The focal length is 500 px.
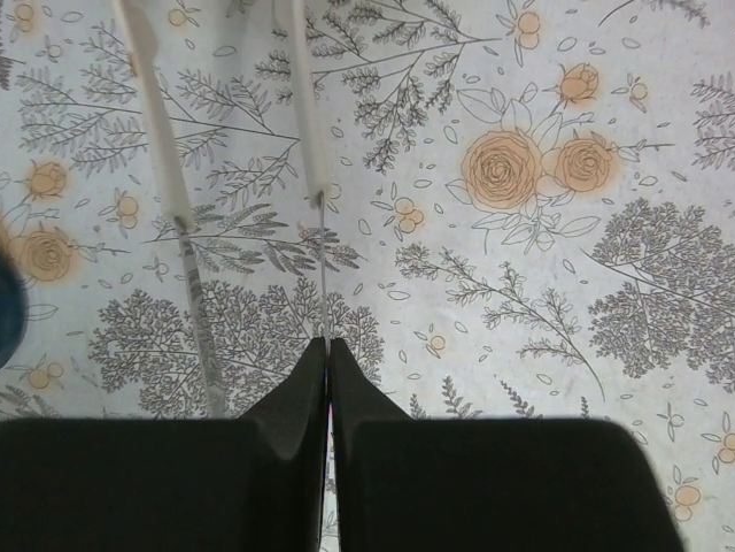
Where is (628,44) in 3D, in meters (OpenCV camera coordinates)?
(0.127, -0.113, 0.249)

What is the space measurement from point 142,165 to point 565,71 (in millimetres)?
217

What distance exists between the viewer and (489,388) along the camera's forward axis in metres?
0.26

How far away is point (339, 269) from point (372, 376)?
0.06 meters

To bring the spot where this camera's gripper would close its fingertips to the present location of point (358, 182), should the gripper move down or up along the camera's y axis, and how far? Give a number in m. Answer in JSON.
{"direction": "up", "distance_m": 0.068}

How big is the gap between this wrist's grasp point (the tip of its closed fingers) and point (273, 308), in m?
0.11

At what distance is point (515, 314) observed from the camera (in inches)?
10.15

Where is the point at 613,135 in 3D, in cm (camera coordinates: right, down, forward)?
(12.2, -7.0, 25.2)

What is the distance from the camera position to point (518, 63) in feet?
0.81

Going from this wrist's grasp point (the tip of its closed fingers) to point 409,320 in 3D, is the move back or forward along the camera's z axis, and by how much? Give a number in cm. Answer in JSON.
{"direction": "forward", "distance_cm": 10.8}

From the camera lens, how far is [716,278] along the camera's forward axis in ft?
0.85

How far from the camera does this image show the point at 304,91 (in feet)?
0.80

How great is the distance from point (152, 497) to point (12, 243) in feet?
0.92

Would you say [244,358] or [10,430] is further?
[244,358]

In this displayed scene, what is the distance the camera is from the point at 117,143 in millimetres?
245

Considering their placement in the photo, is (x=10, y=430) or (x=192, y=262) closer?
(x=10, y=430)

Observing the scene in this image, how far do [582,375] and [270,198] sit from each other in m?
0.18

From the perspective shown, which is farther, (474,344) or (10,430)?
(474,344)

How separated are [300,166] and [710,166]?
0.671 ft

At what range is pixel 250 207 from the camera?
25.0 cm

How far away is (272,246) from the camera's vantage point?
25.2cm

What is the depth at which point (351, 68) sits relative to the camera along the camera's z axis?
0.25 metres

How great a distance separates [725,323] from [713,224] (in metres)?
0.05

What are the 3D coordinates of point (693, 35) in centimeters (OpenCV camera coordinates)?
(15.8, -11.7, 24.9)

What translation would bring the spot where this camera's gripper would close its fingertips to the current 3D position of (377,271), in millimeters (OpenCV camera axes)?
(16, -22, 106)
